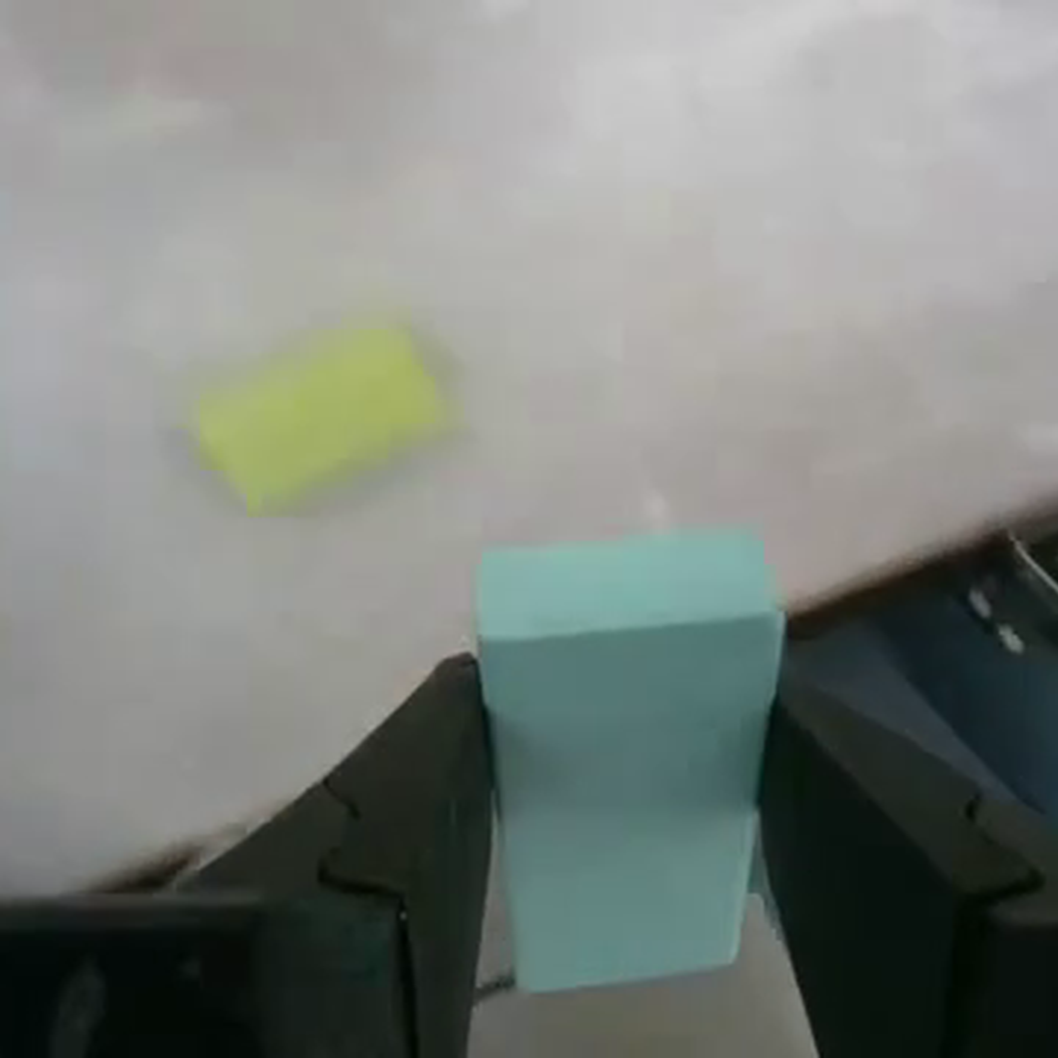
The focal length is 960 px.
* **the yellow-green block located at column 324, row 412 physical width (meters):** 0.039
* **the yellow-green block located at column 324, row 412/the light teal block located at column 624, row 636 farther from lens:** yellow-green block
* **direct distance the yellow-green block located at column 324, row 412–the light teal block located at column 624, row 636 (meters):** 0.182
